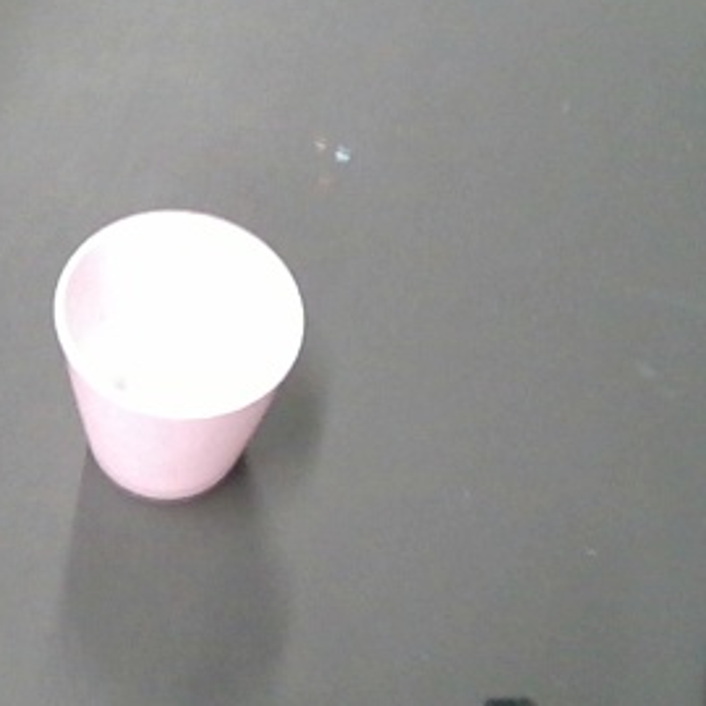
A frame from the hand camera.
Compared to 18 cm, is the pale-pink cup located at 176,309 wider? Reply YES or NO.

NO.

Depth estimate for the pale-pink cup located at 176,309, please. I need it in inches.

13.9

